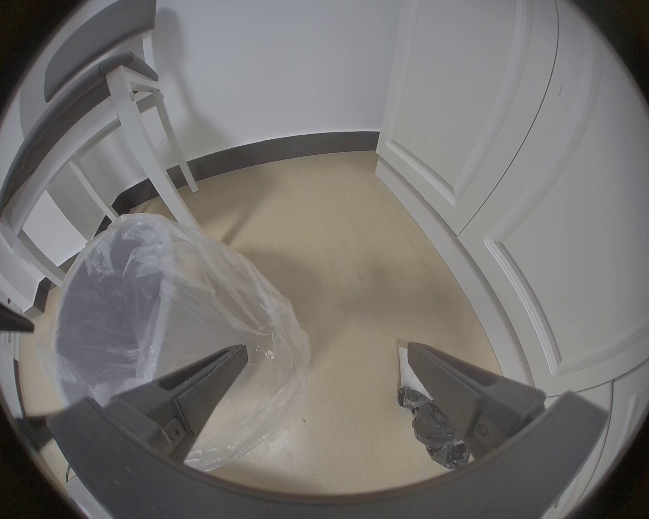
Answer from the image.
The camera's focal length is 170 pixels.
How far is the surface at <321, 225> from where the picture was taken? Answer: 45.5 centimeters
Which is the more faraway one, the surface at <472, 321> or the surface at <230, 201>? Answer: The surface at <230, 201>
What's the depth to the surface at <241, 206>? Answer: 49.4 centimeters
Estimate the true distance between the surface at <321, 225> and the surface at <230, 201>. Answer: 31.6 centimeters
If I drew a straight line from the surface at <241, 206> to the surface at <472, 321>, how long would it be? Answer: 68.8 centimeters
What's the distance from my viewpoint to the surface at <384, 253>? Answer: 41.2 centimeters
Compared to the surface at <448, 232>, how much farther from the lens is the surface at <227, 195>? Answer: 16.6 centimeters
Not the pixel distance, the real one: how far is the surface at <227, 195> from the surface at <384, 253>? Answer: 52.5 centimeters
